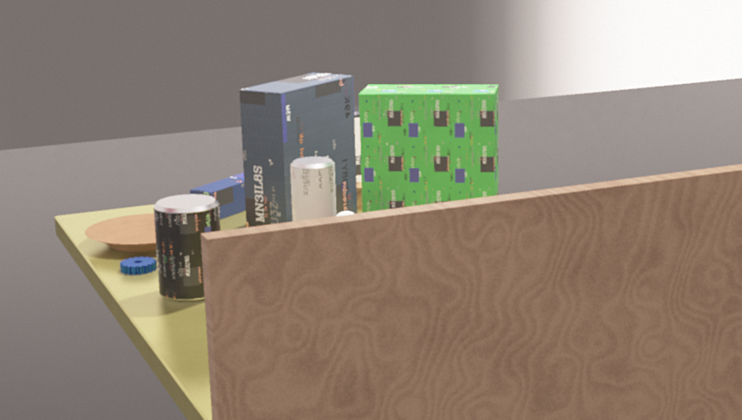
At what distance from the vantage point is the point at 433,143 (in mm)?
1533

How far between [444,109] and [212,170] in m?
4.08

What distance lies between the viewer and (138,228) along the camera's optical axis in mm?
1773

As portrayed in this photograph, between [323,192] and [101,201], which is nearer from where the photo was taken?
[323,192]

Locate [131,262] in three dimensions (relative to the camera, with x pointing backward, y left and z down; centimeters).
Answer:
(-159.9, 29.4, 6.5)

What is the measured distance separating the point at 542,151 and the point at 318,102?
4.10 meters

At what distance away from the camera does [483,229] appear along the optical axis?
1126 mm

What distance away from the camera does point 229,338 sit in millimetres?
1056

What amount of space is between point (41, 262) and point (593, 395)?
328.1 centimetres

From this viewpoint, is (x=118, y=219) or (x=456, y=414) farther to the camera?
(x=118, y=219)

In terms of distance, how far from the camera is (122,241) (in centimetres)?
172.0

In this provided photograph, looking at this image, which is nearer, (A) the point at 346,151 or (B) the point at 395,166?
(B) the point at 395,166

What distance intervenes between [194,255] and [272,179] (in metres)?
0.24

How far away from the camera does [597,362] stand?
1.20 m

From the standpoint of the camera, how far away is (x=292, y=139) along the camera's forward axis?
1.67 metres

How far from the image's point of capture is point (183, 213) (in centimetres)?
144.6

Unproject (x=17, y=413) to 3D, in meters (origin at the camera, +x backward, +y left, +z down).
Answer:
(-3.023, 0.821, 0.472)
